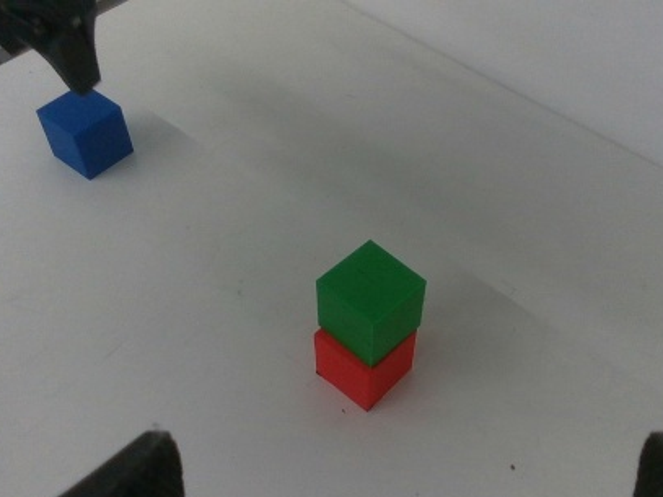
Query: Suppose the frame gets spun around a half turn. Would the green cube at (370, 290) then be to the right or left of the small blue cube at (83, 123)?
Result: left
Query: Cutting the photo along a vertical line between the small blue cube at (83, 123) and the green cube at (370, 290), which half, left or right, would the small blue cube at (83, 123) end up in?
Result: left
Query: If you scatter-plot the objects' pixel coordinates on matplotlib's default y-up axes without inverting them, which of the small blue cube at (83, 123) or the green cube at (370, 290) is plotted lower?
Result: the small blue cube
